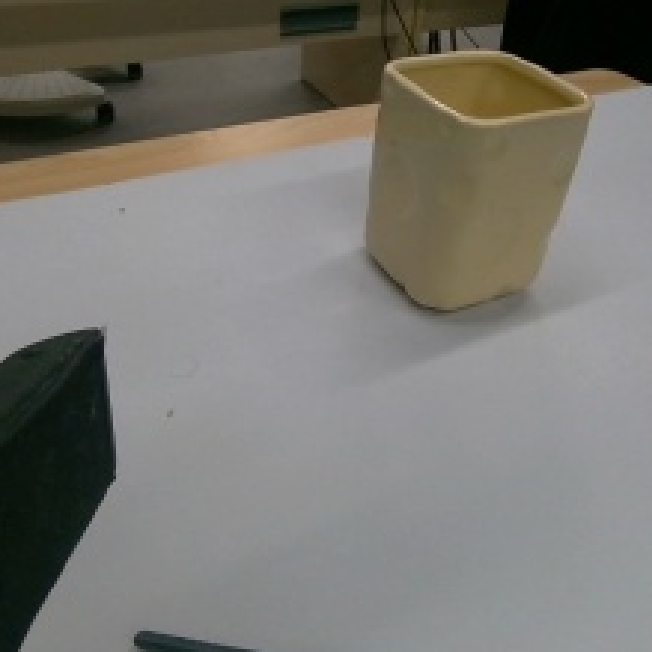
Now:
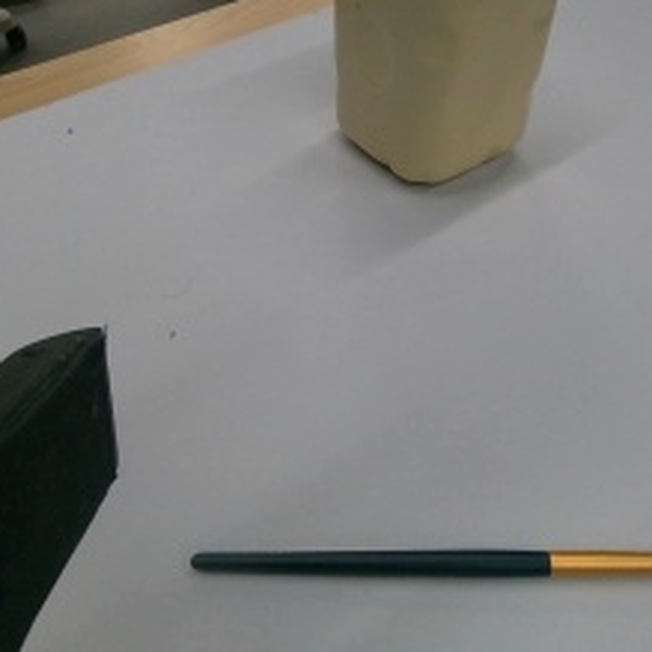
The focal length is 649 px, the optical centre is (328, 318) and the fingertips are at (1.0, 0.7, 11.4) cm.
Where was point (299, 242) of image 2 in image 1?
[306, 345]
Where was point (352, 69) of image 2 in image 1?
[381, 196]
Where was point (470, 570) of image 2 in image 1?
out of view
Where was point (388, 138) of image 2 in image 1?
[406, 261]
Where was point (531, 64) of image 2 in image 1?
[547, 216]
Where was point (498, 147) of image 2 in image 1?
[510, 285]
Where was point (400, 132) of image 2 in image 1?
[417, 258]
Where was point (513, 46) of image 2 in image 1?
[530, 198]
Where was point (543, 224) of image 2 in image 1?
[542, 364]
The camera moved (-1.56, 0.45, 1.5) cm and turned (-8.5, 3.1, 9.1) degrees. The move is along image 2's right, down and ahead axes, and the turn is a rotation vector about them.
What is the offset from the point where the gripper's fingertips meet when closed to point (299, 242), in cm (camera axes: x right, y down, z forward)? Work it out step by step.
Same point in image 1: (306, 345)
Lens distortion: small
Without the rotation = (306, 345) rotated by (8.5, -3.1, -9.1) degrees = (268, 255)
Shift in x = 268 - 299 = -31 px
Pixels from centre = 268 - 328 = -60 px
Depth = (focal length × move right - pixels from centre × move ahead) / shift = (649 × (-1.56) - (-60) × 1.5) / (-31) = (-1012.44 - (-90)) / (-31) = -922.44 / (-31) = 29.8 cm
Right of the camera = (x - centre x) × depth / focal length = (299 - 328) × 29.8 / 649 = -1.3 cm
Down from the camera = (y - centre y) × depth / focal length = (242 - 318) × 29.8 / 649 = -3.5 cm
From the fingertips = (right, down, depth) - fingertips = (-1.3, -3.5, 29.8) - (1.0, 0.7, 11.4) = (-2.3, -4.2, 18.4) cm
Between the fingers? no
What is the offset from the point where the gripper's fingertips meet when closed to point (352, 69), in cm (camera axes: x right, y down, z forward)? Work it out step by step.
Same point in image 1: (381, 196)
Lens distortion: small
Without the rotation = (381, 196) rotated by (8.5, -3.1, -9.1) degrees = (319, 89)
Shift in x = 319 - 352 = -33 px
Pixels from centre = 319 - 328 = -9 px
Depth = (focal length × move right - pixels from centre × move ahead) / shift = (649 × (-1.56) - (-9) × 1.5) / (-33) = (-1012.44 - (-13.5)) / (-33) = -998.94 / (-33) = 30.3 cm
Right of the camera = (x - centre x) × depth / focal length = (352 - 328) × 30.3 / 649 = 1.1 cm
Down from the camera = (y - centre y) × depth / focal length = (69 - 318) × 30.3 / 649 = -11.6 cm
From the fingertips = (right, down, depth) - fingertips = (1.1, -11.6, 30.3) - (1.0, 0.7, 11.4) = (0.1, -12.3, 18.9) cm
Between the fingers? no
